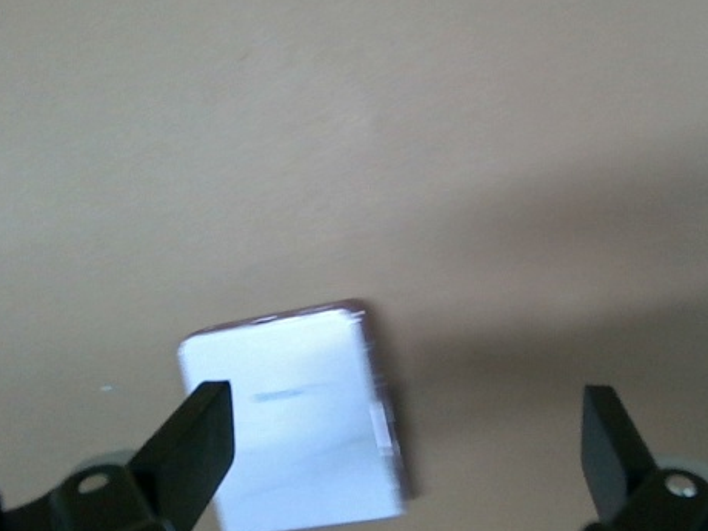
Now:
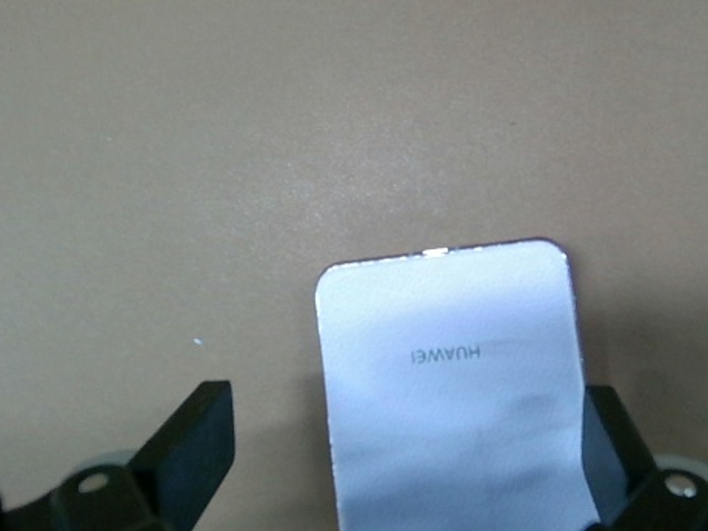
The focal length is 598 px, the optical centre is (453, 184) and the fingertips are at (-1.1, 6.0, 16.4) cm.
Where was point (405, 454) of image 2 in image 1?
[258, 463]
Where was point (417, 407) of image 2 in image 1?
[261, 432]
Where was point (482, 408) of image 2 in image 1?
[306, 431]
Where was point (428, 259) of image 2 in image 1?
[261, 327]
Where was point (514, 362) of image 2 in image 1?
[326, 399]
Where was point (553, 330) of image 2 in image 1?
[350, 375]
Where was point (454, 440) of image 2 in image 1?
[288, 454]
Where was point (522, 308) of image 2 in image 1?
[329, 360]
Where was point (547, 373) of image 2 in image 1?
[348, 406]
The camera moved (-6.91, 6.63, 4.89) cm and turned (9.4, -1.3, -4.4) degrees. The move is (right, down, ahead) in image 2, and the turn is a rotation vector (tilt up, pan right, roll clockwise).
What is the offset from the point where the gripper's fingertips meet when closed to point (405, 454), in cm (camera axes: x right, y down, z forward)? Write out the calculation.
Match in image 1: (258, 463)
Lens distortion: small
With the camera's turn undone = (258, 463) rotated by (-9.4, 1.3, 4.4) degrees = (229, 573)
Parallax in x = 229 - 405 = -176 px
Pixels from centre = 229 - 453 = -224 px
Depth = (focal length · move right - pixels from centre · move ahead) / parallax = (598 · (-6.91) - (-224) · 4.89) / (-176) = (-4132.18 - (-1095.36)) / (-176) = -3036.82 / (-176) = 17.3 cm
Right of the camera = (x - centre x) · depth / focal length = (405 - 453) · 17.3 / 598 = -1.4 cm
Down from the camera = (y - centre y) · depth / focal length = (454 - 184) · 17.3 / 598 = 7.8 cm
From the fingertips = (right, down, depth) - fingertips = (-1.4, 7.8, 17.3) - (-1.1, 6.0, 16.4) = (-0.3, 1.8, 0.9) cm
Would closing now pinch that exact spot? no
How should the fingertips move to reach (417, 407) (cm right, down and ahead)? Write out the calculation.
Match in image 1: (261, 432)
Lens distortion: small
With the camera's turn undone = (261, 432) rotated by (-9.4, 1.3, 4.4) degrees = (236, 537)
Parallax in x = 236 - 417 = -181 px
Pixels from centre = 236 - 453 = -217 px
Depth = (focal length · move right - pixels from centre · move ahead) / parallax = (598 · (-6.91) - (-217) · 4.89) / (-181) = (-4132.18 - (-1061.13)) / (-181) = -3071.05 / (-181) = 17.0 cm
Right of the camera = (x - centre x) · depth / focal length = (417 - 453) · 17.0 / 598 = -1.0 cm
Down from the camera = (y - centre y) · depth / focal length = (407 - 184) · 17.0 / 598 = 6.3 cm
From the fingertips = (right, down, depth) - fingertips = (-1.0, 6.3, 17.0) - (-1.1, 6.0, 16.4) = (0.1, 0.3, 0.6) cm
Would closing now pinch that exact spot? maybe
